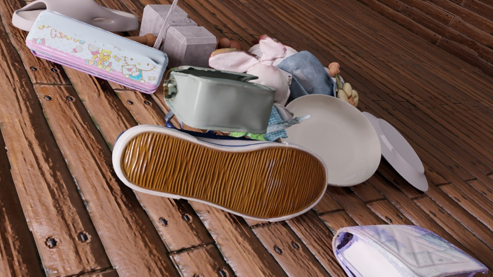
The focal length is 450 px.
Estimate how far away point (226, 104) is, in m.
0.551
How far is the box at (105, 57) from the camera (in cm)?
72.5
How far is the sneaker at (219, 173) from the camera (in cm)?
59.8
